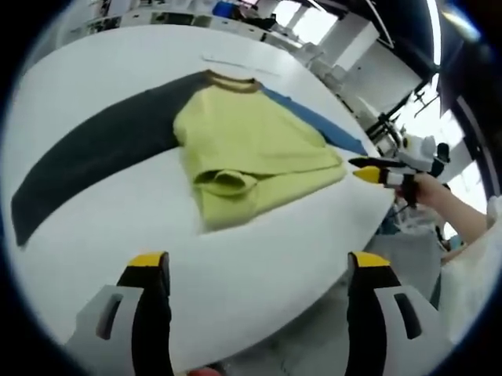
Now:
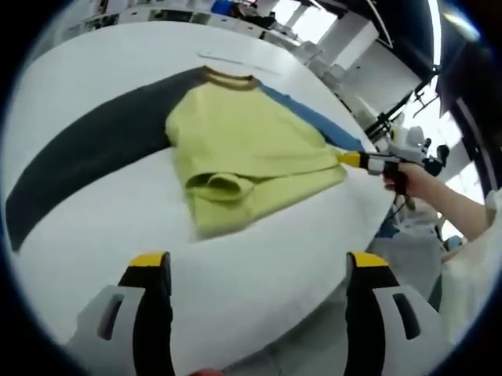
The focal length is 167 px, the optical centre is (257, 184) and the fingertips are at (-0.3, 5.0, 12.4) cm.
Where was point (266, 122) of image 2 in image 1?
[268, 123]
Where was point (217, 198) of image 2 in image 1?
[223, 193]
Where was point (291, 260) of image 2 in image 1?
[292, 254]
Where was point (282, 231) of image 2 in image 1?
[285, 225]
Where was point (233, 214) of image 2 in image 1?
[238, 207]
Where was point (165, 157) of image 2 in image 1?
[174, 155]
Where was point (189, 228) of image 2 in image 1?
[196, 221]
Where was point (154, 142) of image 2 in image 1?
[162, 142]
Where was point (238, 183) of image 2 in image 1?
[243, 179]
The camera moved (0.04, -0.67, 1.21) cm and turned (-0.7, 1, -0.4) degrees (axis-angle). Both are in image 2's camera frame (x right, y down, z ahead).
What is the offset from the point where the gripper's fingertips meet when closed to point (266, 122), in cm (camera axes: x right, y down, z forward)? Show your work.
In image 1: (268, 123)
Lens distortion: small
With the camera's turn undone = (268, 123) rotated by (0.7, -1, 0.4) degrees = (266, 121)
Shift in y = 121 − 122 = -1 px, too small to triangulate
Estimated depth ≈ 27.8 cm
Right of the camera ≈ 1.5 cm
Down from the camera ≈ -10.8 cm
From the fingertips = (right, down, depth) − fingertips = (1.5, -10.8, 27.8) − (-0.3, 5.0, 12.4) = (1.8, -15.8, 15.4) cm
If I closed now, would that point be between the fingertips? no
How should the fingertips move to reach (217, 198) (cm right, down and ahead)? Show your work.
In image 1: (223, 193)
Lens distortion: small
With the camera's turn undone = (223, 193) rotated by (0.7, -1, 0.4) degrees = (220, 191)
Shift in y = 191 − 198 = -7 px, too small to triangulate
Estimated depth ≈ 15.1 cm
Right of the camera = (x − centre x) × depth / focal length = (217 − 257) × 15.1 / 167 = -3.6 cm
Down from the camera = (y − centre y) × depth / focal length = (198 − 184) × 15.1 / 167 = 1.3 cm
From the fingertips = (right, down, depth) − fingertips = (-3.6, 1.3, 15.1) − (-0.3, 5.0, 12.4) = (-3.3, -3.7, 2.7) cm
If I closed now, would that point be between the fingertips? no
